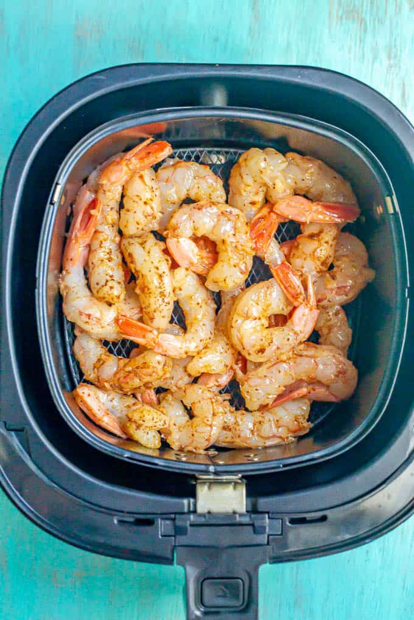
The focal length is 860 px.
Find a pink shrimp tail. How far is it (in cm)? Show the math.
Position in the image: (315, 210)
Opposite edges: (274, 206), (358, 214)
Apparent size = sqrt((358 - 274)^2 + (214 - 206)^2) = 84 px
Actual size: about 5.2 cm
Distance from the camera = focal length * actual size / apparent size = 860 * 5.2 / 84 = 53.2 cm
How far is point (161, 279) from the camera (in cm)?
51.1
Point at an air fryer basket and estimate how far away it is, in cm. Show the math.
Position in the image: (221, 155)
Opposite edges: (69, 155), (392, 380)
Apparent size = sqrt((392 - 69)^2 + (380 - 155)^2) = 394 px
Actual size: about 23.4 cm
Distance from the camera = focal length * actual size / apparent size = 860 * 23.4 / 394 = 51.1 cm
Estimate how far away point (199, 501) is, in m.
0.470
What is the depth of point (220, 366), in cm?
52.5
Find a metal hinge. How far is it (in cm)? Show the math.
Position in the image: (220, 494)
Opposite edges: (195, 493), (245, 495)
Apparent size = sqrt((245 - 195)^2 + (495 - 493)^2) = 50 px
Actual size: about 2.7 cm
Distance from the camera = focal length * actual size / apparent size = 860 * 2.7 / 50 = 46.4 cm
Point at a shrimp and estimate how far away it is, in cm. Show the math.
Position in the image: (109, 219)
Opposite edges: (96, 298), (146, 140)
Apparent size = sqrt((146 - 96)^2 + (298 - 140)^2) = 166 px
Actual size: about 9.9 cm
Distance from the camera = focal length * actual size / apparent size = 860 * 9.9 / 166 = 51.3 cm
